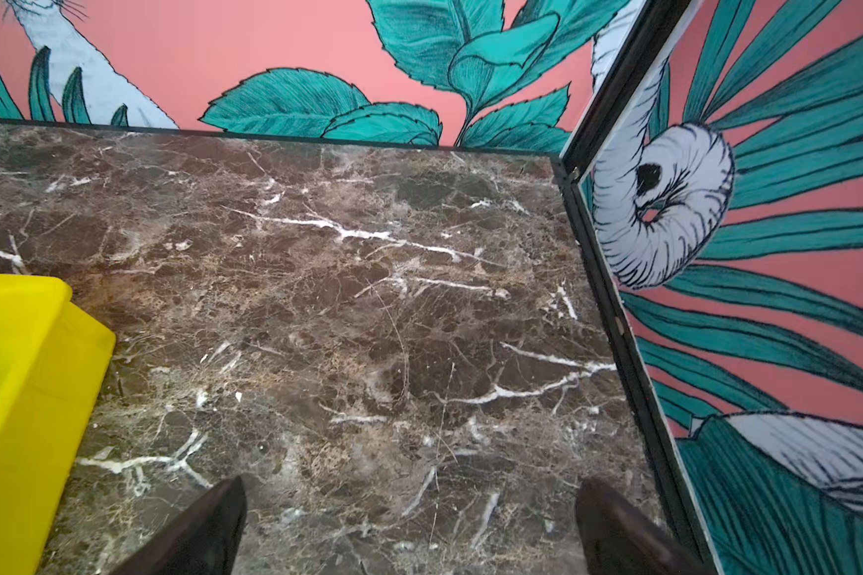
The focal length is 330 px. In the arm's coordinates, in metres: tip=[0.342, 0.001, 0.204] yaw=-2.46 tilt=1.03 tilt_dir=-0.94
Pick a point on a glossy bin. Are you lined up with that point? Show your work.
Glossy bin: pixel (24, 353)
Going straight down, the gripper lands at: (384, 515)
Offset right in the image ≈ -0.234 m
Offset up in the image ≈ 0.083 m
Image right, in the arm's axes = (cos(yaw), sin(yaw)) = (cos(-2.46), sin(-2.46)) = (-0.777, -0.630)
Image up, in the arm's axes = (-sin(yaw), cos(yaw)) = (0.630, -0.777)
Move = offset right × image right + offset up × image up = -0.234 × (-0.777, -0.630) + 0.083 × (0.630, -0.777) = (0.234, 0.083) m
Goal = tip + move = (0.342, 0.001) + (0.234, 0.083) = (0.576, 0.084) m
Length of the move = √(0.234² + 0.083²) = 0.248 m
Lined up (within 0.02 m)? 0.248 ≥ 0.02, so no
